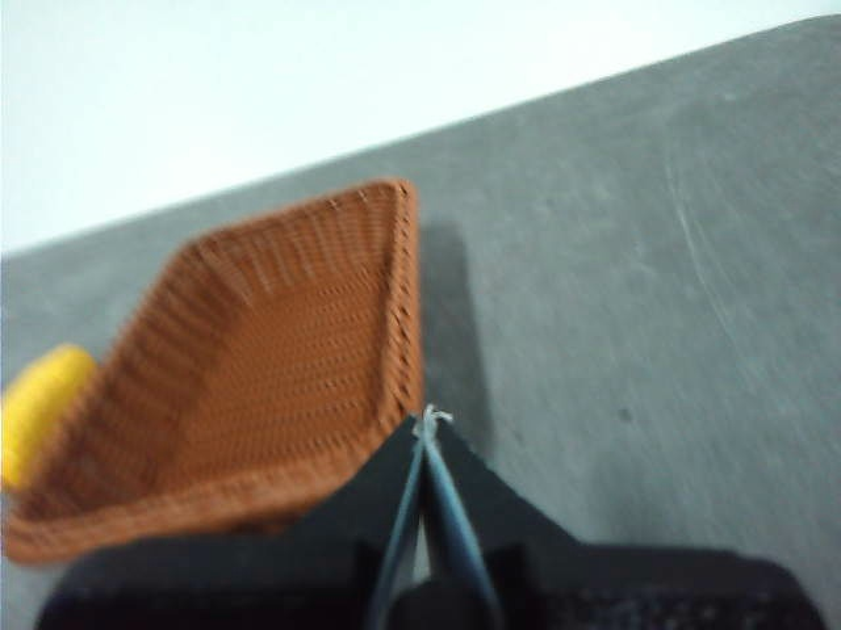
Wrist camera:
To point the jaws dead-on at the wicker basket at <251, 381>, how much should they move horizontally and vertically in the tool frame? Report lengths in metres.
0.116 metres left, then 0.109 metres down
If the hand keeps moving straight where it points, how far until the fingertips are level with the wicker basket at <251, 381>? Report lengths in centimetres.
22.8 centimetres
